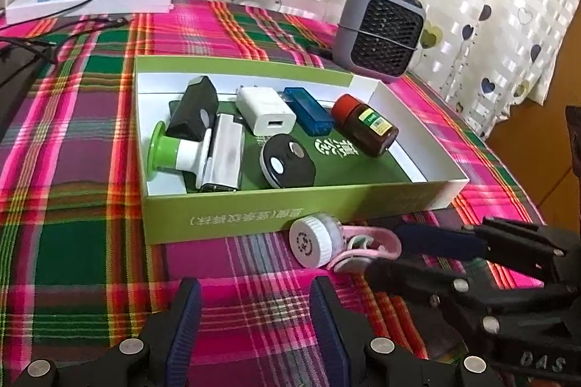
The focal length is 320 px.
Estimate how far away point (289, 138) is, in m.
0.20
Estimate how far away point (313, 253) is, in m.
0.16
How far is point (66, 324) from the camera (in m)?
0.12
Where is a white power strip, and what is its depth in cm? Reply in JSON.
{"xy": [132, 3], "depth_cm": 36.3}
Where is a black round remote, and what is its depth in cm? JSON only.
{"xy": [287, 161], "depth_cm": 19.0}
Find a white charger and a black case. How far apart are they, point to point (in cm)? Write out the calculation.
White charger: at (267, 111), depth ≈ 21.9 cm
Black case: at (194, 108), depth ≈ 18.9 cm
Offset in the image plane ≈ 4.6 cm
Depth offset = 21.9 - 18.9 = 3.0 cm
Total distance = √(offset in the image plane² + depth offset²) = √(4.6² + 3.0²) = 5.5 cm
